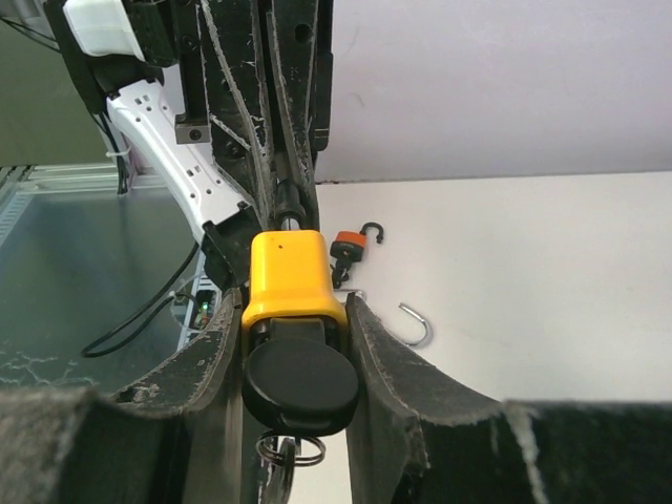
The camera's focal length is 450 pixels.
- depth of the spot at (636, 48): 689 mm
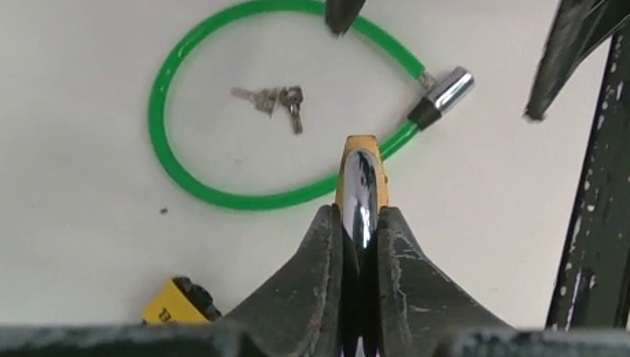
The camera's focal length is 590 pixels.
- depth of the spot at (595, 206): 421 mm
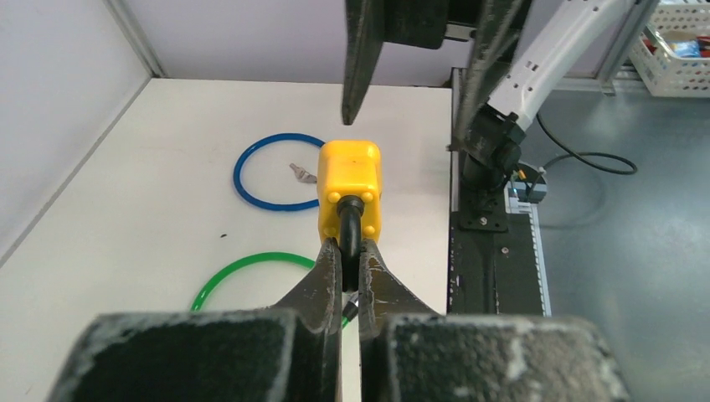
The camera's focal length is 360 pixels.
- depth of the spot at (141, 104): 805 mm
